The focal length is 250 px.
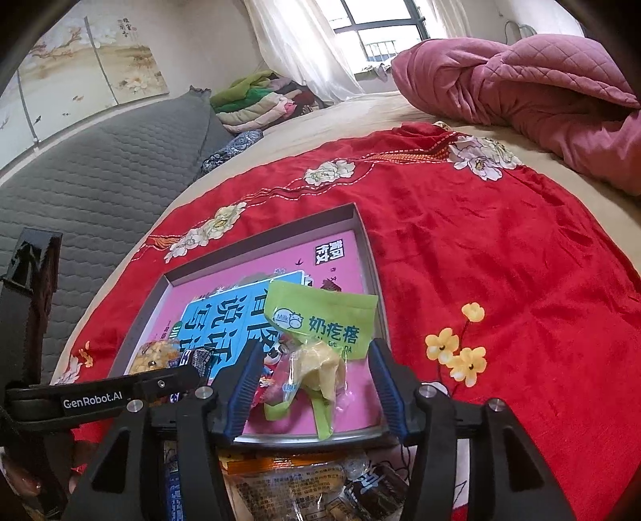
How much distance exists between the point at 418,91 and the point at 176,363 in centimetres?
77.3

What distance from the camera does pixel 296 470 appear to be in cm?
10.3

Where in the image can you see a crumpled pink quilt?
(521, 84)

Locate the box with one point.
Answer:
(361, 229)

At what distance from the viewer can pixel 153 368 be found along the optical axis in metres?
0.182

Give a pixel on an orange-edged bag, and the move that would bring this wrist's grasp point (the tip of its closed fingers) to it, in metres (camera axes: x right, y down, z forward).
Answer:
(293, 481), offset (-0.014, 0.066, -0.035)

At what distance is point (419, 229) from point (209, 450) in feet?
0.737

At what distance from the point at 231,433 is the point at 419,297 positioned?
154mm

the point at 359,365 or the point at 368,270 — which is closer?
the point at 359,365

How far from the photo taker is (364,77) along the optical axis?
1925 mm

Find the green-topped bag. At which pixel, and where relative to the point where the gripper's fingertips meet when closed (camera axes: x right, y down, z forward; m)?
[321, 345], offset (0.001, 0.001, 0.010)

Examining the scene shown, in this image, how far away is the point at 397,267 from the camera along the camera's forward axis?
0.675ft

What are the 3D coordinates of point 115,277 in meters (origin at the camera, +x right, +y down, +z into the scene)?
(-0.578, -0.009, 0.529)

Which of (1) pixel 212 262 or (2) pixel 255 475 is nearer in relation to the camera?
(2) pixel 255 475

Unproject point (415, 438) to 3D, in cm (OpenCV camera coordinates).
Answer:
(3.1, 5.0, 6.2)

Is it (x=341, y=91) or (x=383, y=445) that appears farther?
(x=341, y=91)

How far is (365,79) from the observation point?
193.6 centimetres

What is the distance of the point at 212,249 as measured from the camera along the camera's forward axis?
377mm

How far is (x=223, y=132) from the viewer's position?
142.3 cm

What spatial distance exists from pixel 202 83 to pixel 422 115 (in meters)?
1.881

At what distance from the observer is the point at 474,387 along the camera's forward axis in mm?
113
